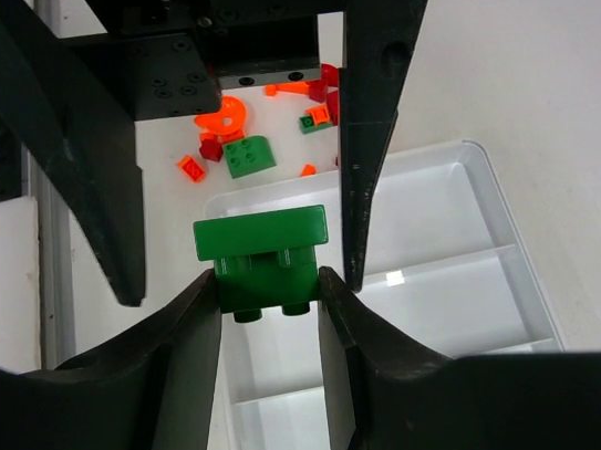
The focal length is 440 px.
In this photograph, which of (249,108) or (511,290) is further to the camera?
(249,108)

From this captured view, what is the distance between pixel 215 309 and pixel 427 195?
341 millimetres

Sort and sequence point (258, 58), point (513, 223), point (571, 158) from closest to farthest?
point (258, 58) < point (513, 223) < point (571, 158)

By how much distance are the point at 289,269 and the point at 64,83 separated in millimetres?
84

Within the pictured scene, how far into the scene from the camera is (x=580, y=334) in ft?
1.267

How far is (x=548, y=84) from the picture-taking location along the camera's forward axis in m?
0.469

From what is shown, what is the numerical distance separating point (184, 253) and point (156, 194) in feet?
0.240

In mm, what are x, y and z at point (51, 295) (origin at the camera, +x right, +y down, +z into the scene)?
(-244, 70, 419)

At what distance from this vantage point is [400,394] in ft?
0.144

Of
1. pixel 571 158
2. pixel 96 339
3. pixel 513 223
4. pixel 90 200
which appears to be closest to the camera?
pixel 90 200

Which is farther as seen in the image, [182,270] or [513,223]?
[182,270]

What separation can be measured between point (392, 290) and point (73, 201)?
0.314 meters

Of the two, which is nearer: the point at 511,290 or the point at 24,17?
the point at 24,17

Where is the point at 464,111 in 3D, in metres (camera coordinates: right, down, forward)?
(0.172, -0.120, 0.463)

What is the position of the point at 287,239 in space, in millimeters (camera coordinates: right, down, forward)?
(-4, 4, 126)

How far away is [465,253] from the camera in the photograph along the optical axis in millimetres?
408

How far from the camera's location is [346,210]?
138mm

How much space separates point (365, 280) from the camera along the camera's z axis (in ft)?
1.325

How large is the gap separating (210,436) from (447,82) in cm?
42.4

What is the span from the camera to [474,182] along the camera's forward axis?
0.426 m

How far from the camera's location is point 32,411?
0.140 ft

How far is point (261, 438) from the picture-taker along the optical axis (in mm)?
366
